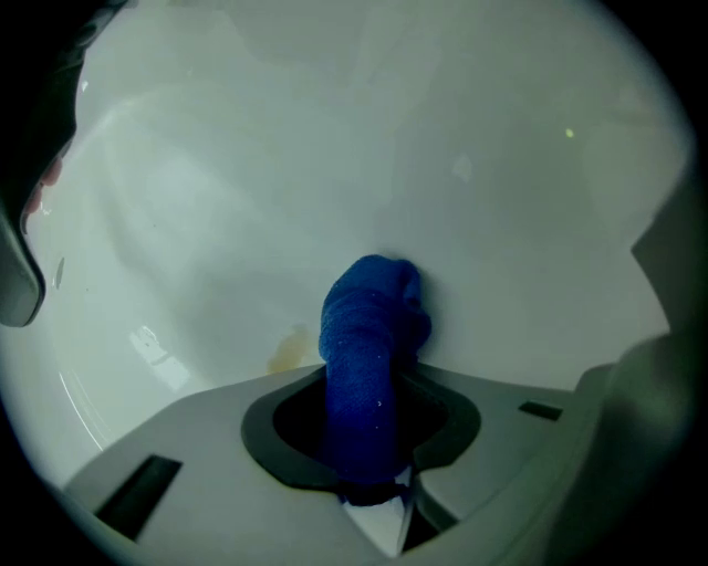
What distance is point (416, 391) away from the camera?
0.069m

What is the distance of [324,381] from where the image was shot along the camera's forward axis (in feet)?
0.267

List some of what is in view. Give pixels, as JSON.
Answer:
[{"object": "small yellowish stain", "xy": [290, 348]}, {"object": "blue cloth", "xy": [371, 333]}]
